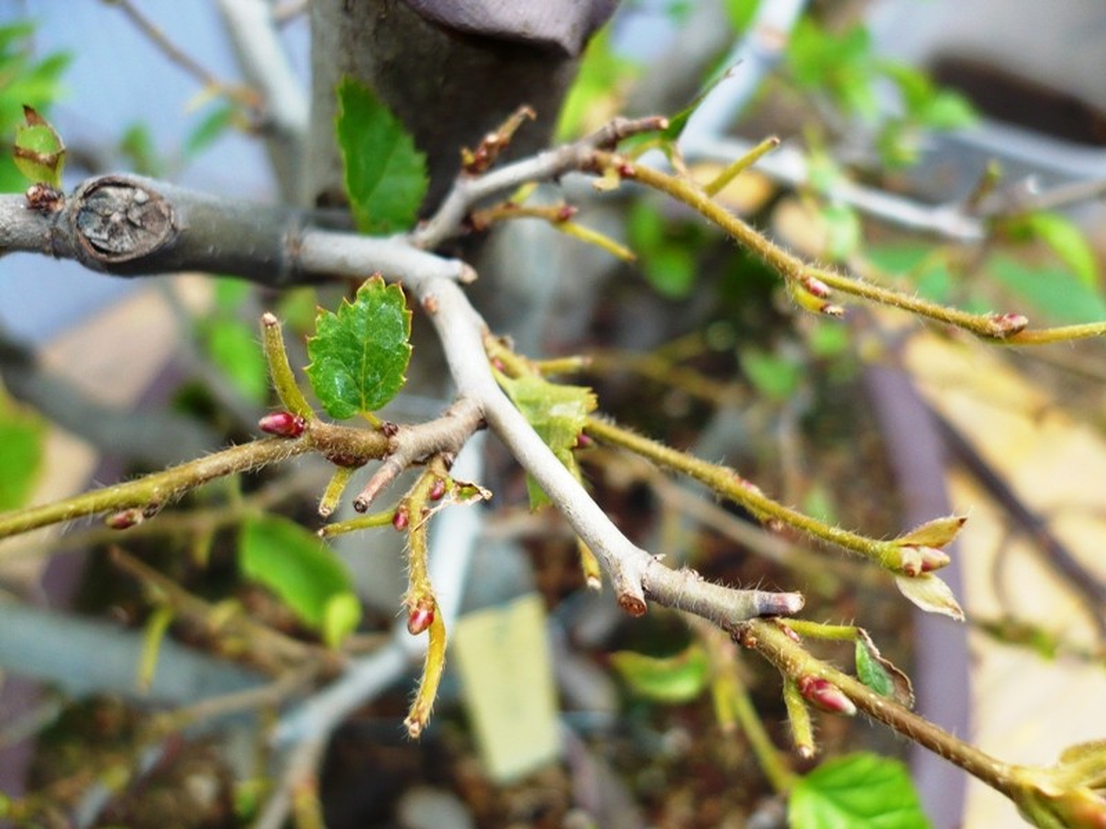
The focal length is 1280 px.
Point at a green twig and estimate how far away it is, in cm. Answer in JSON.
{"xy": [743, 492], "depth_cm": 14.0}
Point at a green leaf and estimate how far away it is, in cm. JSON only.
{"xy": [378, 162], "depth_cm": 16.5}
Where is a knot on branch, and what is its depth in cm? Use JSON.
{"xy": [120, 221], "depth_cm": 14.1}
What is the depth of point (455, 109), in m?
0.17
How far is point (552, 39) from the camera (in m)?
0.15
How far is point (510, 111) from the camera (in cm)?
16.8
